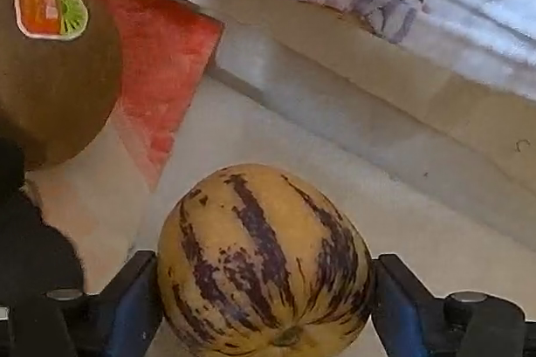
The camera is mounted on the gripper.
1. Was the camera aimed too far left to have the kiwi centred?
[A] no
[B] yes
[A] no
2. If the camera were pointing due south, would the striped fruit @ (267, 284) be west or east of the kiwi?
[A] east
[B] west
[B] west
